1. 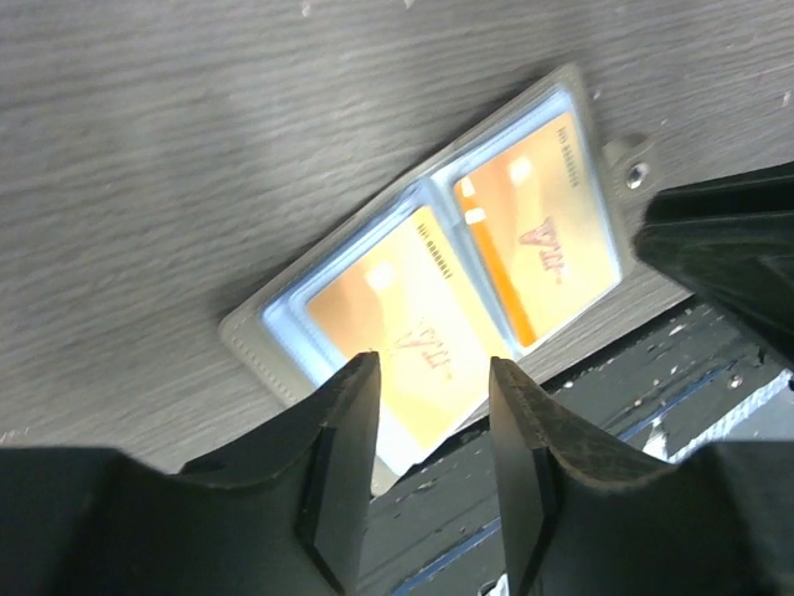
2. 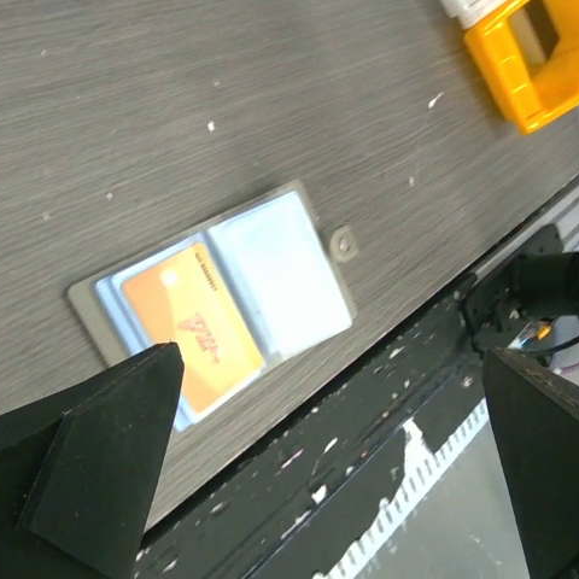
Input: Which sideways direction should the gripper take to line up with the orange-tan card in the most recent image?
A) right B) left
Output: B)
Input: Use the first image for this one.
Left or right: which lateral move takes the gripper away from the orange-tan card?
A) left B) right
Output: A)
